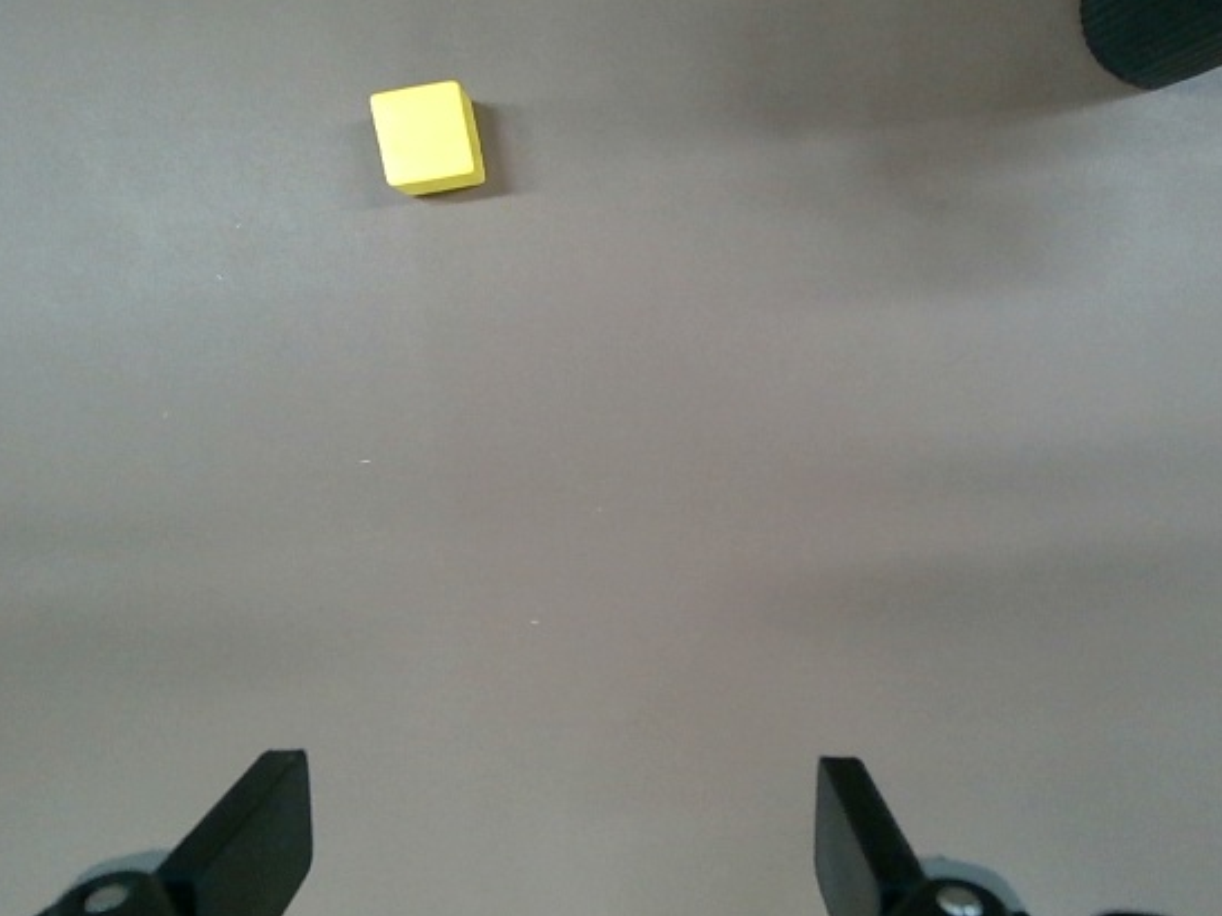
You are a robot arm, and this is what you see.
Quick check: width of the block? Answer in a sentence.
In reality, the block is 55 mm wide.
